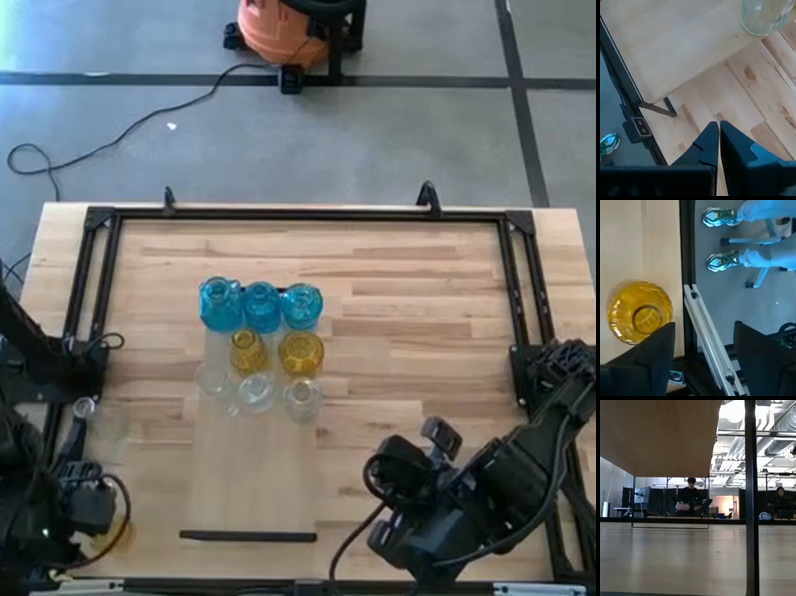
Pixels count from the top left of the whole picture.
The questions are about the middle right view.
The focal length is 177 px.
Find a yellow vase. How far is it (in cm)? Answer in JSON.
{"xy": [640, 312], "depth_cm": 14.6}
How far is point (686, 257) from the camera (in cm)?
25.6
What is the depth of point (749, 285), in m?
1.381
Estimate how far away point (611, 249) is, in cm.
21.3
